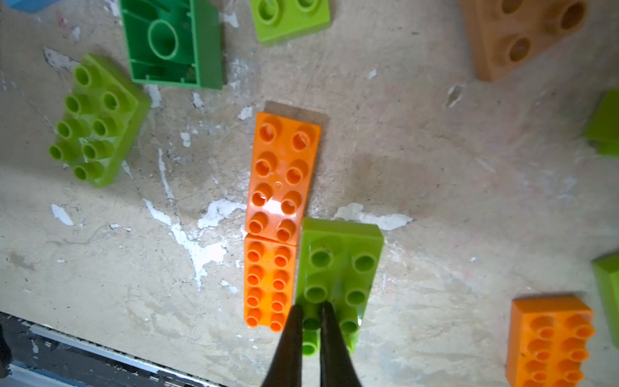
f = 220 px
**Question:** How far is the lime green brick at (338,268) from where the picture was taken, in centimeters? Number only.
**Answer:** 8.6

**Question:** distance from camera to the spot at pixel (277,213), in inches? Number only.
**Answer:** 4.7

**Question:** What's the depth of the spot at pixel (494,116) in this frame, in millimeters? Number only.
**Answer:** 99

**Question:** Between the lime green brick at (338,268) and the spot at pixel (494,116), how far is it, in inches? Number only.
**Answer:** 3.8

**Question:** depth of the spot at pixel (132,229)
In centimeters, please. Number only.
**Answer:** 15.1

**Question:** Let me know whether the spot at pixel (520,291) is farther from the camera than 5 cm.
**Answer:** yes

